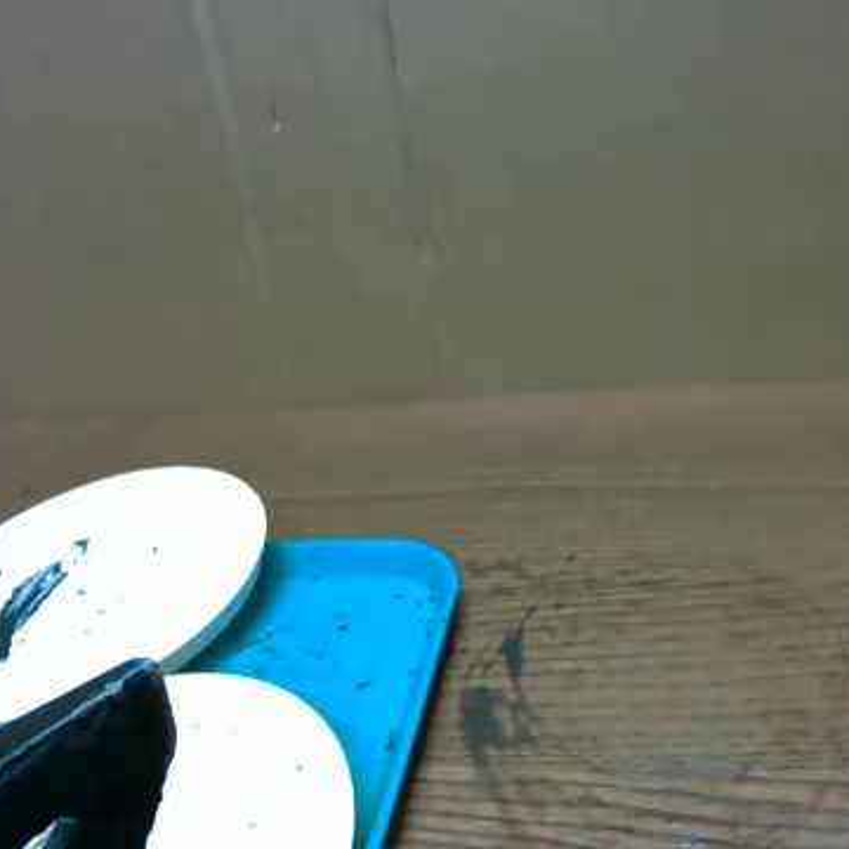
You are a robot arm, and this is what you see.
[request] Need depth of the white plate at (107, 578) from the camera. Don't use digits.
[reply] forty-three centimetres
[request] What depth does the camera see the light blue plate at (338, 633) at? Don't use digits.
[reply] thirty-eight centimetres
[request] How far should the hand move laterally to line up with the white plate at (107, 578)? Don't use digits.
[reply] left by twenty-four centimetres
